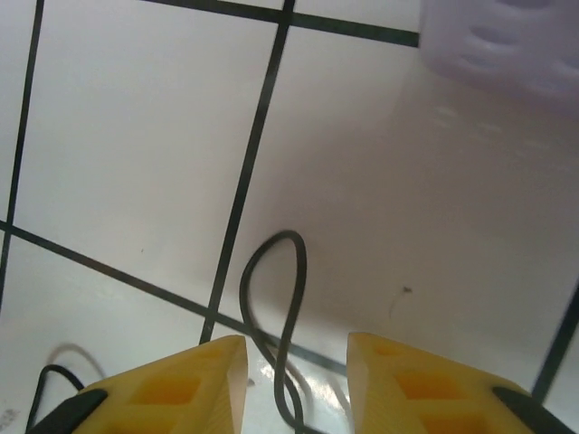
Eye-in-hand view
The straight-line distance between the lilac basket at (x=507, y=41) and the surface at (x=196, y=185) is 94 millimeters.
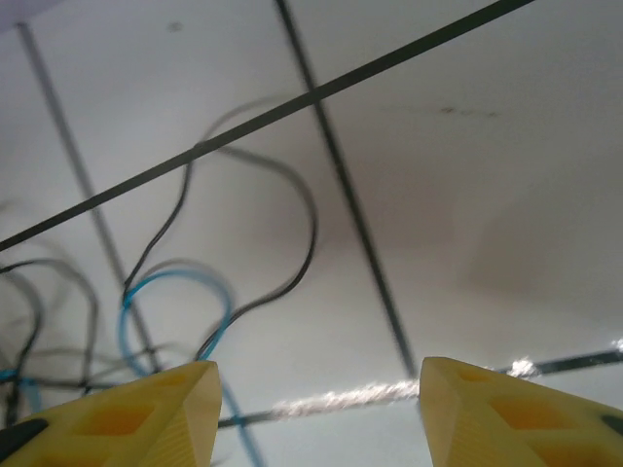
The straight-line distance between the surface at (x=419, y=15) and the surface at (x=414, y=129) is 31 millimeters.
